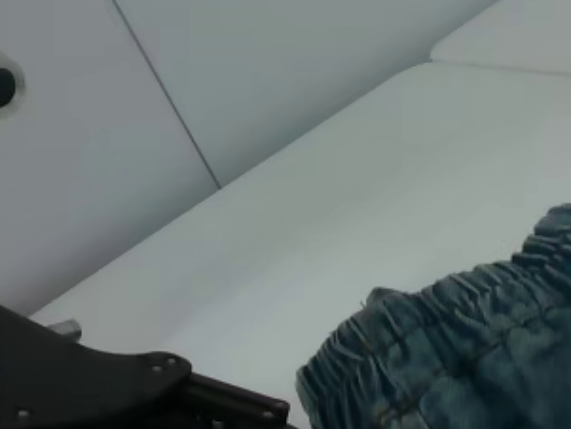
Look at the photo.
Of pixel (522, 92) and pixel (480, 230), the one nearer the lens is pixel (480, 230).
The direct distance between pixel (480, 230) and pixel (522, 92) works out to 7 inches.
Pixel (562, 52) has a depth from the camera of 32 inches.
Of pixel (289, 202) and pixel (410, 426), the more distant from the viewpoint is pixel (289, 202).
